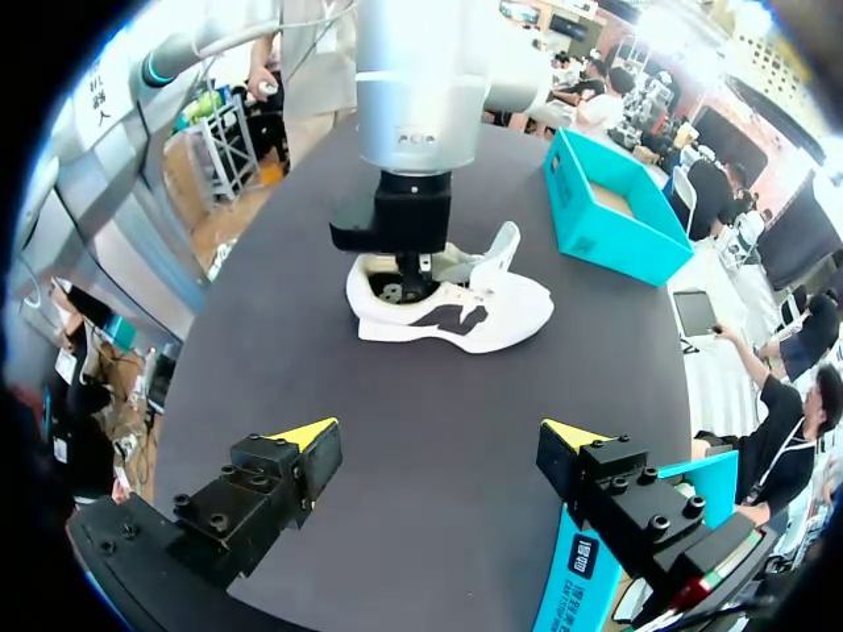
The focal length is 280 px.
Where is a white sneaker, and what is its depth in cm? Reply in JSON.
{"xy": [484, 308], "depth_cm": 34.4}
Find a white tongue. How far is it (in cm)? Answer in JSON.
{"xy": [493, 263], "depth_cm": 29.6}
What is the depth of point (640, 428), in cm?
36.1
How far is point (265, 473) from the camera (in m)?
0.063
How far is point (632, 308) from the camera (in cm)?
47.1
